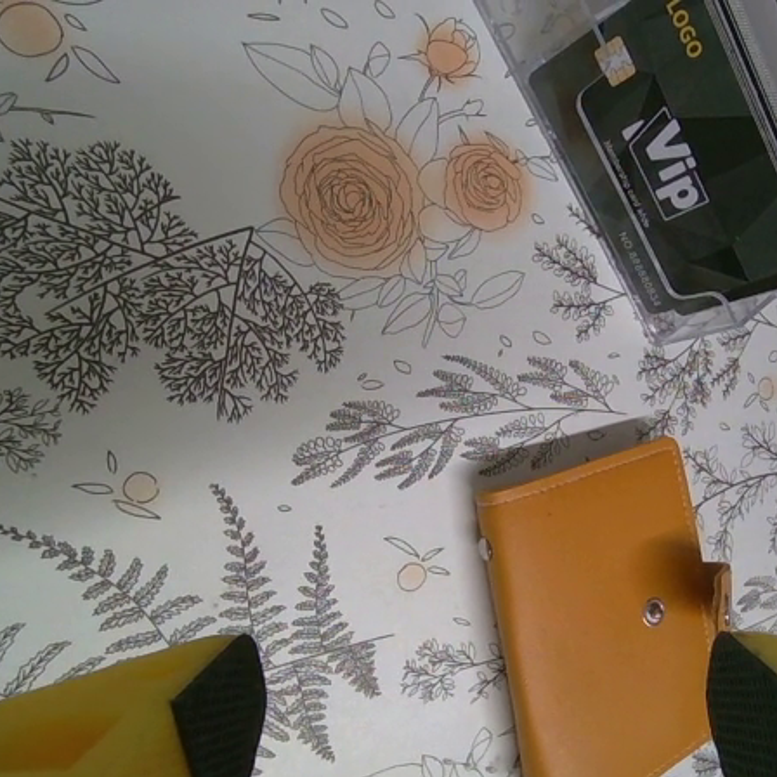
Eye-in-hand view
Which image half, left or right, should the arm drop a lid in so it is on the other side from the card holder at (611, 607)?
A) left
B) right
A
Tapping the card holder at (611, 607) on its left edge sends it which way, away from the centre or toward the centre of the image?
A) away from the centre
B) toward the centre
A
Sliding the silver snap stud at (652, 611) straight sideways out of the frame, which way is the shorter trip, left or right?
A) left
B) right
B
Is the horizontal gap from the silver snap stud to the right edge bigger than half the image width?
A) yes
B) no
B
